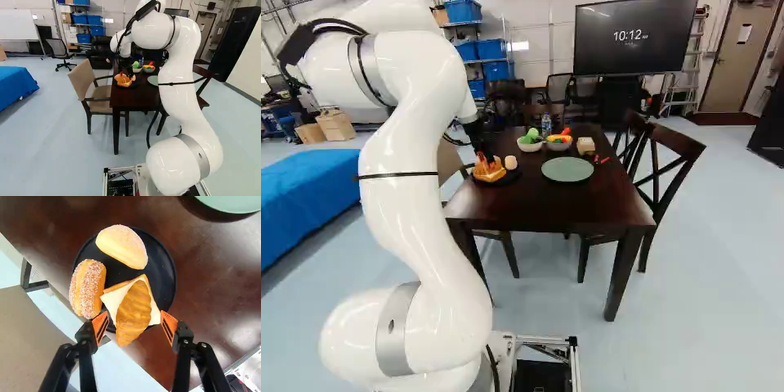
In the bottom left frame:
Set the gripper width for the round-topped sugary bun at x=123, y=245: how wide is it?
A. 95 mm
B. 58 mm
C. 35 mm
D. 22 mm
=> B
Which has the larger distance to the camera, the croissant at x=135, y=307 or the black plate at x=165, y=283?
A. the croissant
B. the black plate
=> B
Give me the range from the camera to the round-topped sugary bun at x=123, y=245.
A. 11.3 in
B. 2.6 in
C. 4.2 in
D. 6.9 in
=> D
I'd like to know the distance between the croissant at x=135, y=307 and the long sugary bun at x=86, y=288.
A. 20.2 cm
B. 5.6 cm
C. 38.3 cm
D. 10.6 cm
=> D
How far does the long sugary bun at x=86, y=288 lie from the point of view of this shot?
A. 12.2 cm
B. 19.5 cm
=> B
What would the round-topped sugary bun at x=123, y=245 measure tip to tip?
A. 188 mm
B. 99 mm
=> B
